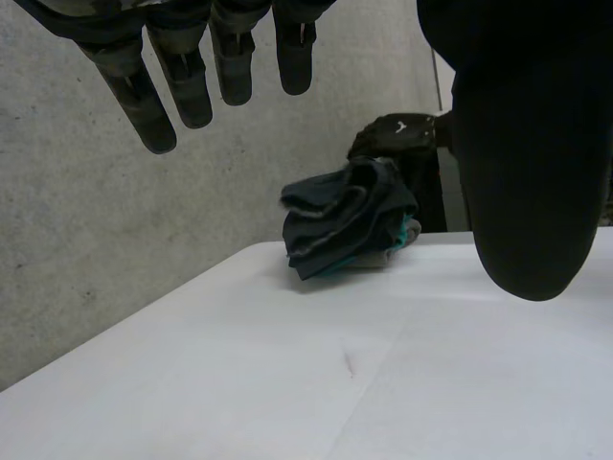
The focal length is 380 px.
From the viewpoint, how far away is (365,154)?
63.4cm

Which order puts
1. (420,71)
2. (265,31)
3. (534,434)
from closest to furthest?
(534,434) < (265,31) < (420,71)

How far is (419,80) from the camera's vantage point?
227.8cm

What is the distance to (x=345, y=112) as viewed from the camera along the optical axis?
1.496 metres

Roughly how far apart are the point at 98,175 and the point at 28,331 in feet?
0.946

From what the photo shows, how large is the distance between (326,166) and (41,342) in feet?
3.261

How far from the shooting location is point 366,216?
1.866 ft

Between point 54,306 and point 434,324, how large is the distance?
60.8 cm

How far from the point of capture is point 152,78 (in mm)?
796

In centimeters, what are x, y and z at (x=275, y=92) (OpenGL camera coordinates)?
(-9.7, 42.6, -113.6)

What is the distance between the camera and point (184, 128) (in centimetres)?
86.1

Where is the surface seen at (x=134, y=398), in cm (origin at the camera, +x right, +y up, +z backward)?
(-21.0, -20.1, -45.4)

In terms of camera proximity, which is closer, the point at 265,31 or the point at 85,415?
the point at 85,415

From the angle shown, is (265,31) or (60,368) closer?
(60,368)

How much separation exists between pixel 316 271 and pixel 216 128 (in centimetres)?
52.9

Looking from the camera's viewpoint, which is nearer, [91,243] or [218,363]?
[218,363]

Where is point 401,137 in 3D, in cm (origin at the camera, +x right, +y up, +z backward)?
(15.0, 15.3, -59.9)

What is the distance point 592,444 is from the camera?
0.267 m

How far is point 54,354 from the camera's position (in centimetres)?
62.6

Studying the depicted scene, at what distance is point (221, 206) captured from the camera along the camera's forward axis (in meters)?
0.945

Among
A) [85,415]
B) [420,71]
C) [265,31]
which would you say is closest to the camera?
[85,415]

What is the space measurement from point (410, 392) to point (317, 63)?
4.081 ft

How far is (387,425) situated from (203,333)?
0.341 m
